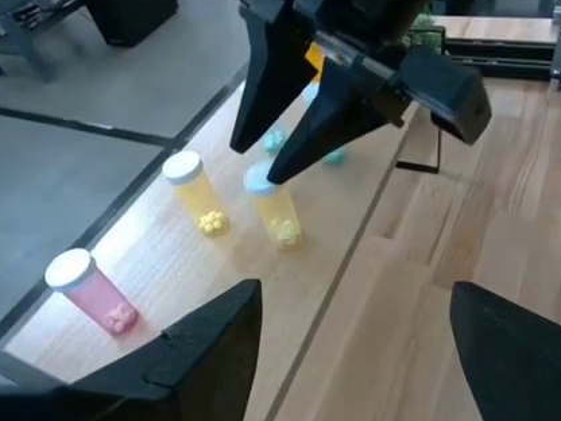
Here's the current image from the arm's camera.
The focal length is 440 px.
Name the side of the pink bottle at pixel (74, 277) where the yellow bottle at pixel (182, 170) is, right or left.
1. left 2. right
2.

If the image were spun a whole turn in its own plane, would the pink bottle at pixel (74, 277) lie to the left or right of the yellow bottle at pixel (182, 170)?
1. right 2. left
2.

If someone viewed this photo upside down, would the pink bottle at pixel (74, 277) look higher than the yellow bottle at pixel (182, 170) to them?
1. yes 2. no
1.

